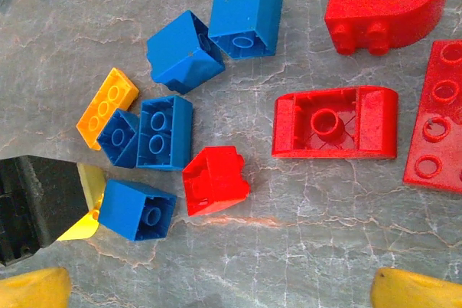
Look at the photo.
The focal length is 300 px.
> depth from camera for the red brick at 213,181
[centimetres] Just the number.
16.0
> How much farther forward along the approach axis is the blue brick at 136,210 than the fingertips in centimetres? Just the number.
9.2
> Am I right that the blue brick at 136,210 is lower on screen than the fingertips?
no
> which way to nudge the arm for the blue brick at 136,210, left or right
left
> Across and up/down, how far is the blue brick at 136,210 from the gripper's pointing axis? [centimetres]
5.4 left / 3.4 down
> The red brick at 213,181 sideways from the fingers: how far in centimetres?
0.4 left
